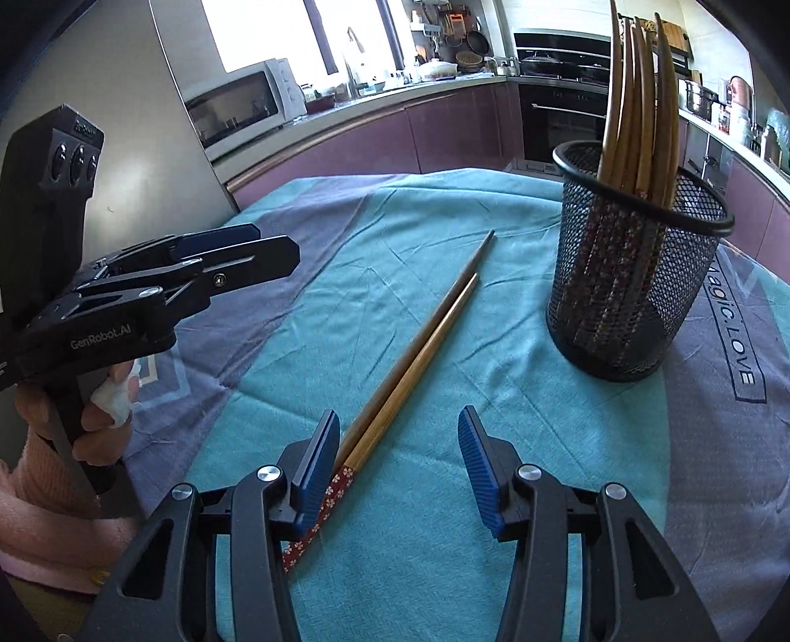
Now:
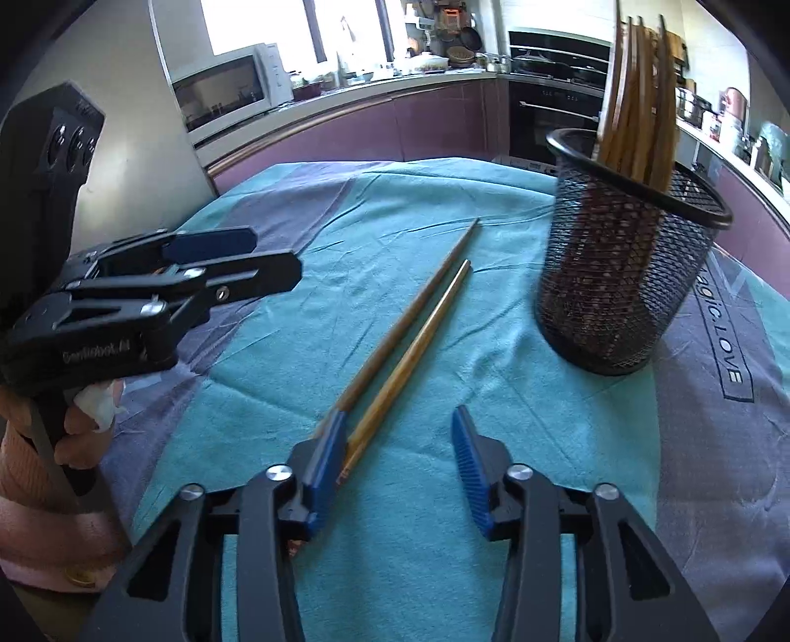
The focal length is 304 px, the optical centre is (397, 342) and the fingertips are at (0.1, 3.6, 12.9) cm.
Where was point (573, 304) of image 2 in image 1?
[585, 315]
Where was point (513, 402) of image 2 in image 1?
[527, 410]
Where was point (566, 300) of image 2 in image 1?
[577, 310]
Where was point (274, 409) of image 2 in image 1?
[301, 420]
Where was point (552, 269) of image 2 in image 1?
[562, 281]
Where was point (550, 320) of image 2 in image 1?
[563, 330]
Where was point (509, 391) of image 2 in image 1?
[523, 400]
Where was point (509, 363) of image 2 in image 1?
[523, 373]
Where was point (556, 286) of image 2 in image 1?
[567, 297]
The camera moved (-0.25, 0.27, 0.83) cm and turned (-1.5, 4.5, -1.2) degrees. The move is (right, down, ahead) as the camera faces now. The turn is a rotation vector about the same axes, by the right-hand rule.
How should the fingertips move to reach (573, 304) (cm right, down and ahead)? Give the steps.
Match in image 1: (585, 315)
Lens distortion: too large to triangulate
Depth ≈ 11.7 cm
Right of the camera ≈ 7.8 cm
Down from the camera ≈ -1.6 cm
Offset = (right, down, depth) − fingertips = (7.8, -1.6, 11.7) − (0.1, 3.6, 12.9) = (7.7, -5.2, -1.2) cm
Between the fingers? no
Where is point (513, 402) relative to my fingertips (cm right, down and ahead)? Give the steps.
Match in image 1: (527, 410)
Lens distortion: too large to triangulate
Depth ≈ 12.5 cm
Right of the camera ≈ 5.1 cm
Down from the camera ≈ 2.6 cm
Offset = (right, down, depth) − fingertips = (5.1, 2.6, 12.5) − (0.1, 3.6, 12.9) = (5.0, -1.0, -0.4) cm
Between the fingers? maybe
